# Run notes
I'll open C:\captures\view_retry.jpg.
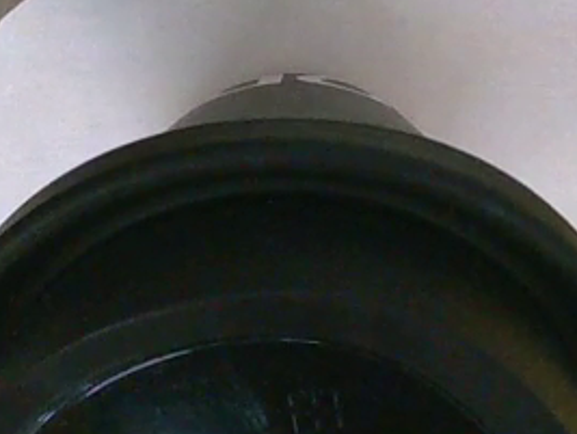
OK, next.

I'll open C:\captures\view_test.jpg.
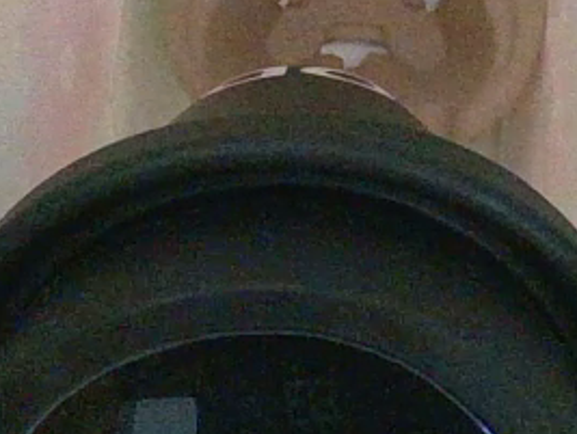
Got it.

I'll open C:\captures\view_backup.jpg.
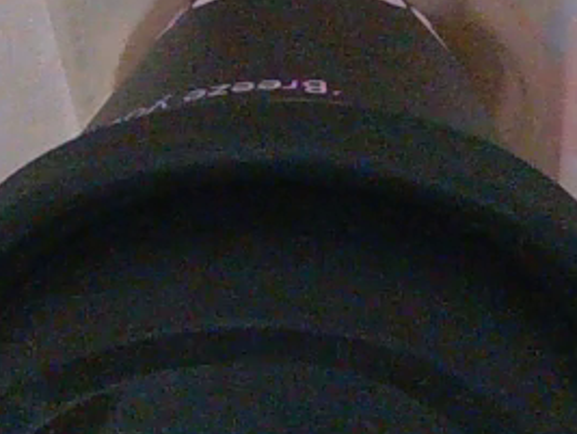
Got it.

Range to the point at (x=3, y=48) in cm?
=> 24.4
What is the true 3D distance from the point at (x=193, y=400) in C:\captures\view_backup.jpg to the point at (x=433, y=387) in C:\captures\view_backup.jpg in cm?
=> 2.0
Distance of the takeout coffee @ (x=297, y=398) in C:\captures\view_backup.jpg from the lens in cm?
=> 7.2
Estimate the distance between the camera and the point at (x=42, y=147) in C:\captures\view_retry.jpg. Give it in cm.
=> 19.3
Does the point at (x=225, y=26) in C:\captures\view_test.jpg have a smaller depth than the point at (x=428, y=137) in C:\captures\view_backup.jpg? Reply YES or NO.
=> NO.
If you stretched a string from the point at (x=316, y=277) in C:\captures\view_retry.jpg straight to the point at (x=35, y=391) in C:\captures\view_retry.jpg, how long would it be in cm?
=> 2.7
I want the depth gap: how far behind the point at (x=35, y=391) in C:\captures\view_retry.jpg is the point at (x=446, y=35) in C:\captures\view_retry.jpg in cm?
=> 10.9
